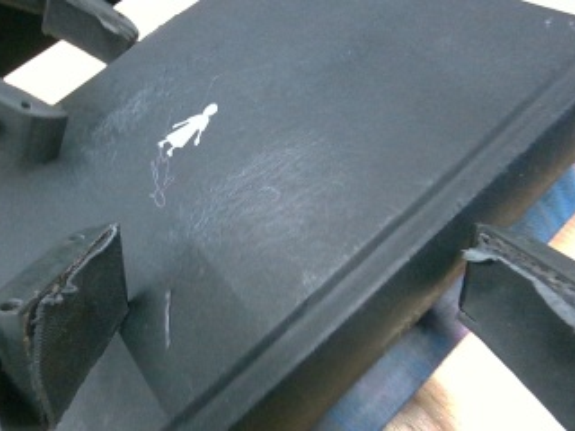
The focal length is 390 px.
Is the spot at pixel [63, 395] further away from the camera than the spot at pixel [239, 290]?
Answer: No.
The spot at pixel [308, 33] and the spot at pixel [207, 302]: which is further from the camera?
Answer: spot at pixel [308, 33]
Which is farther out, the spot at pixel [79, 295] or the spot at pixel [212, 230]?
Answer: spot at pixel [212, 230]
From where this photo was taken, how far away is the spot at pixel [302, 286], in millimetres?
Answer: 79
